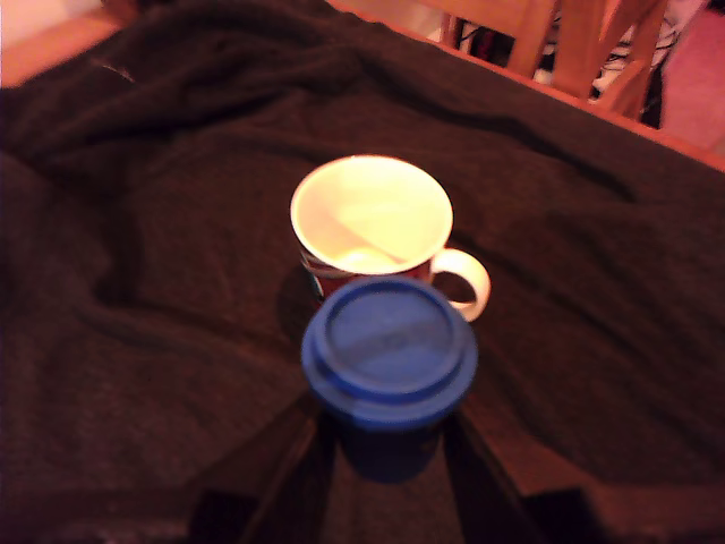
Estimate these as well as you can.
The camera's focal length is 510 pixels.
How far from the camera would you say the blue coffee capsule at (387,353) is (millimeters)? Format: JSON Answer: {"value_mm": 90}
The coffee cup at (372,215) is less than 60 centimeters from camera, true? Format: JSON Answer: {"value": true}
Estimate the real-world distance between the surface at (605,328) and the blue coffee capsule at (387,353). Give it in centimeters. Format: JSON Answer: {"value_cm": 26.5}
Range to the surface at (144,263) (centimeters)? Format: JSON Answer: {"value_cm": 34.7}
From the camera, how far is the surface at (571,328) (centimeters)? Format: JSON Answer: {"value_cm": 31.2}
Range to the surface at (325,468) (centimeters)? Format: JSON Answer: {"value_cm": 11.4}
